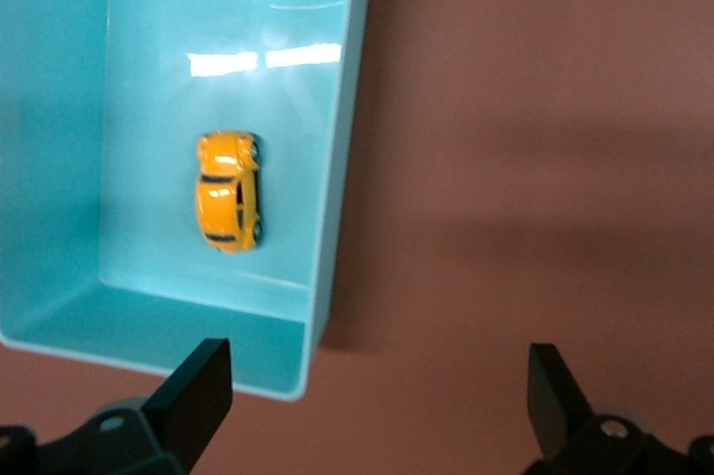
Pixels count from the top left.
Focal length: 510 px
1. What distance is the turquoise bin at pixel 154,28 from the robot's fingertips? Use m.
about 0.386 m
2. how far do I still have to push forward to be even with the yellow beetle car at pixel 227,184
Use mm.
about 254 mm
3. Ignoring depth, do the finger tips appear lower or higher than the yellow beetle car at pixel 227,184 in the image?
lower
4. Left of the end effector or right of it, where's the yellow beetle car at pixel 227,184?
left
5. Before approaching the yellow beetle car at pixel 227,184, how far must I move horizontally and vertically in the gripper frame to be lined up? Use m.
left 0.142 m; up 0.037 m
